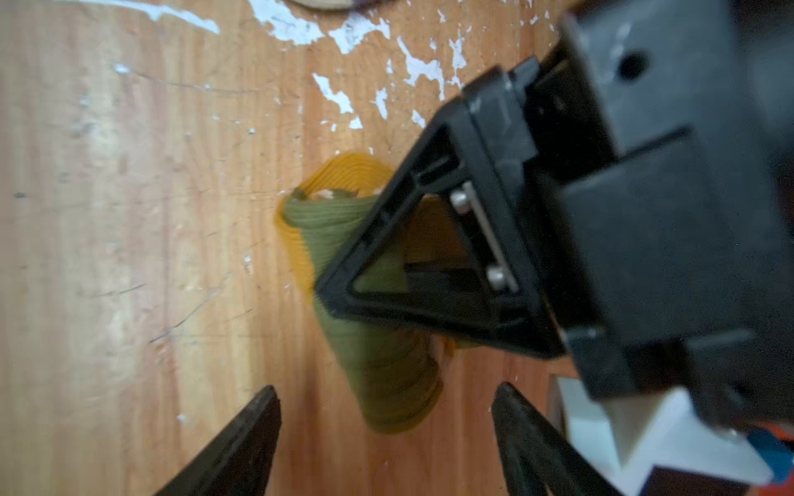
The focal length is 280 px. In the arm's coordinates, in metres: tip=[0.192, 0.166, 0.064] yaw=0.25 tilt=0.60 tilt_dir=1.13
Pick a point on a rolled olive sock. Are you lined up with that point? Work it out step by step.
Rolled olive sock: pixel (378, 364)
Where the gripper would land, going straight down: (371, 380)
Offset right in the image ≈ 0.002 m
Offset up in the image ≈ 0.006 m
Image right, in the arm's axes = (cos(yaw), sin(yaw)) = (cos(0.25), sin(0.25)) = (0.969, 0.247)
Image up, in the arm's axes = (-sin(yaw), cos(yaw)) = (-0.247, 0.969)
Move = offset right * image right + offset up * image up = 0.002 * (0.969, 0.247) + 0.006 * (-0.247, 0.969) = (0.000, 0.006) m
Target = tip + move = (0.192, 0.166) + (0.000, 0.006) = (0.192, 0.172) m
Length of the move = sqrt(0.000^2 + 0.006^2) = 0.006 m
Lined up (within 0.02 m)? 0.006 < 0.02, so yes
